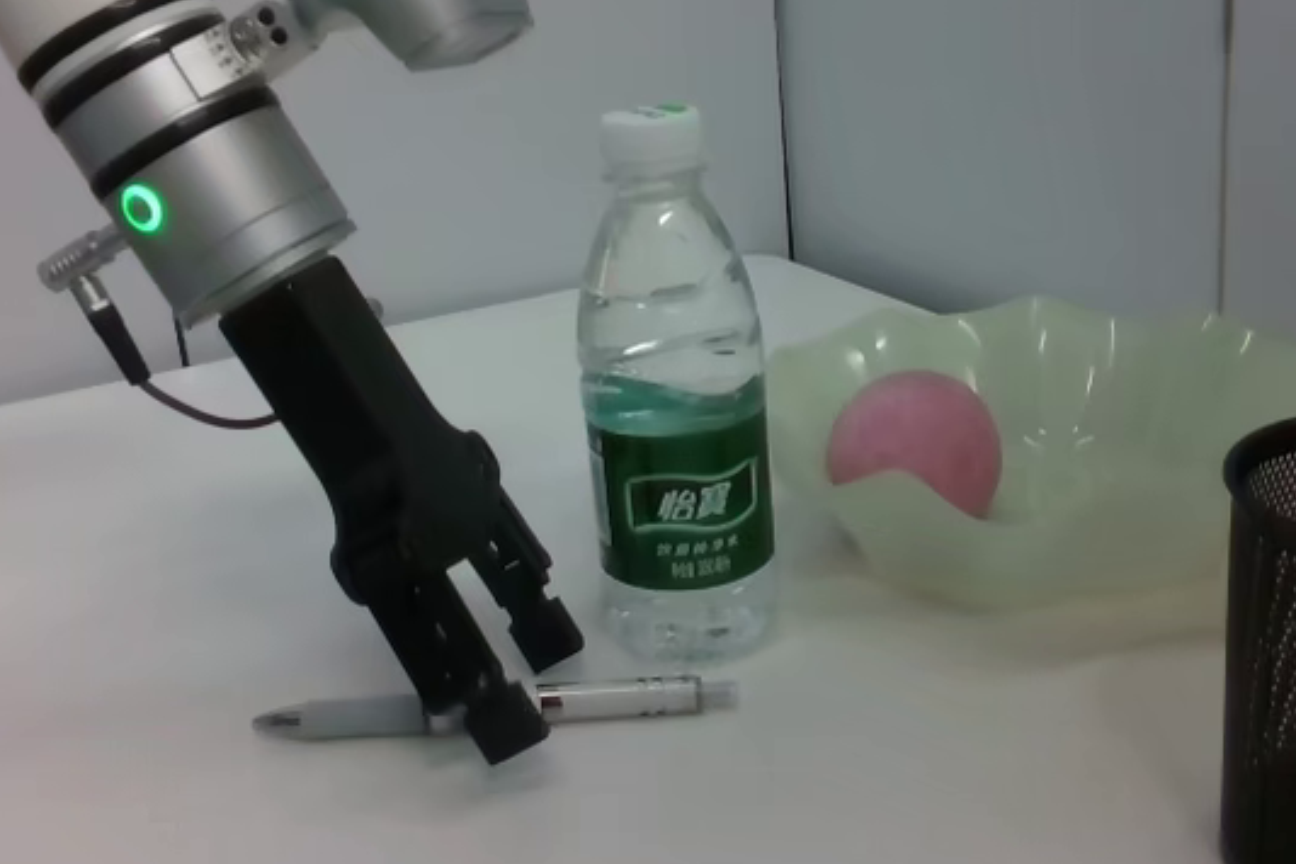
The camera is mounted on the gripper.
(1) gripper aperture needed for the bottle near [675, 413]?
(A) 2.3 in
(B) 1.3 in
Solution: (A) 2.3 in
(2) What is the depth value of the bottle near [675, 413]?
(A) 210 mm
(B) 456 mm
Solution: (B) 456 mm
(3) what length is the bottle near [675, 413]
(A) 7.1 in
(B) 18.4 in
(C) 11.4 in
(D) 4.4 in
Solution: (A) 7.1 in
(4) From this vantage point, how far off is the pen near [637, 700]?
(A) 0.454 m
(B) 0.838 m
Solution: (A) 0.454 m
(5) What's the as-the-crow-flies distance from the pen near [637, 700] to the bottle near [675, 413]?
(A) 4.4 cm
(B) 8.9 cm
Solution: (B) 8.9 cm
